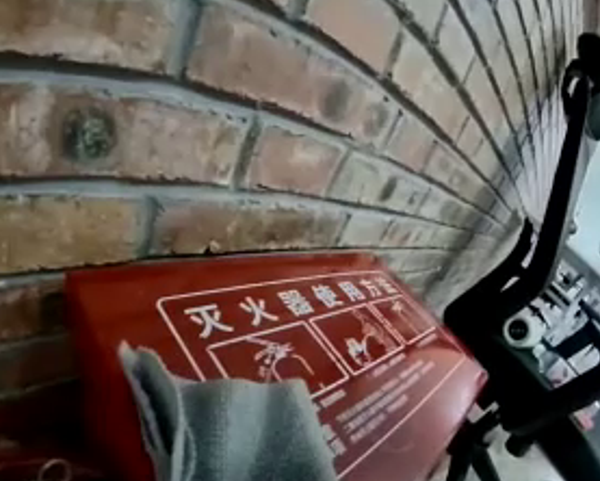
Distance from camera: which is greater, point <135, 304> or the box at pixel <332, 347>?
The box at pixel <332, 347> is farther.

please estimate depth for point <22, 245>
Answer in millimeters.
It's 139 mm away.

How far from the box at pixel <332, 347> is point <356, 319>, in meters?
They're about 0.053 m apart.

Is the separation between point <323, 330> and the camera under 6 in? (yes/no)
no

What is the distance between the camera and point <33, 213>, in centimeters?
13.8 cm from the camera.

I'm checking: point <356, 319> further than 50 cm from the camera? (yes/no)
no

